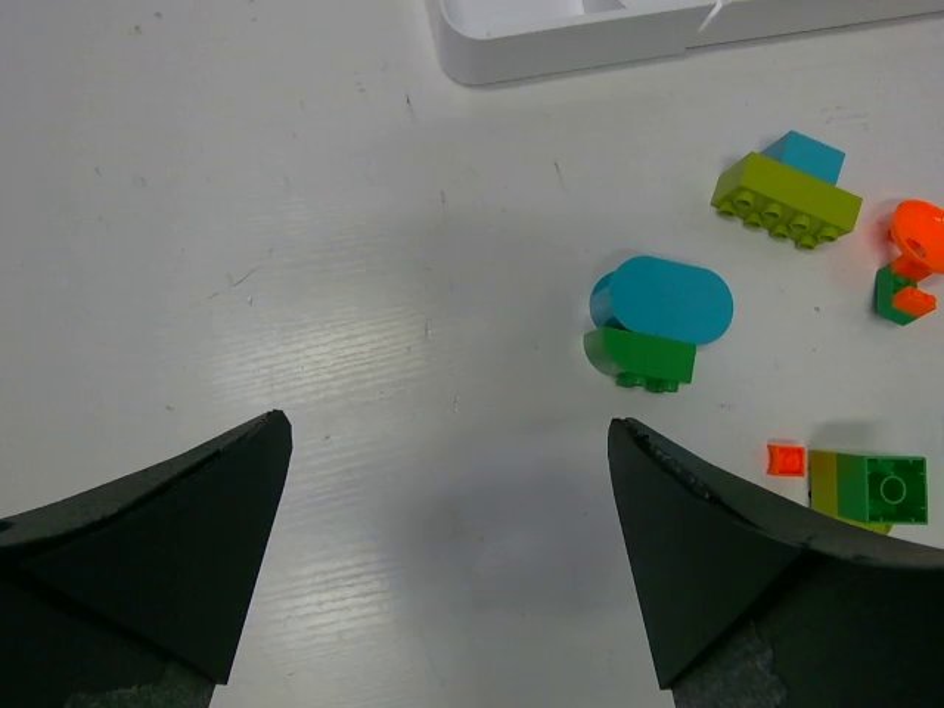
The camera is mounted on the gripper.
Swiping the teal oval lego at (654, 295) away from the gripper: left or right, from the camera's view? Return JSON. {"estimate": "right"}
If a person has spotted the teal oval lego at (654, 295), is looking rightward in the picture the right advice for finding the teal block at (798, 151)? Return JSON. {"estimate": "yes"}
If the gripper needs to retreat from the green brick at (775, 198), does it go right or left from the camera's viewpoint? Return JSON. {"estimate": "left"}
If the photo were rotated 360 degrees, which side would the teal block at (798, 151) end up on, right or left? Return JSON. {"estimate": "right"}
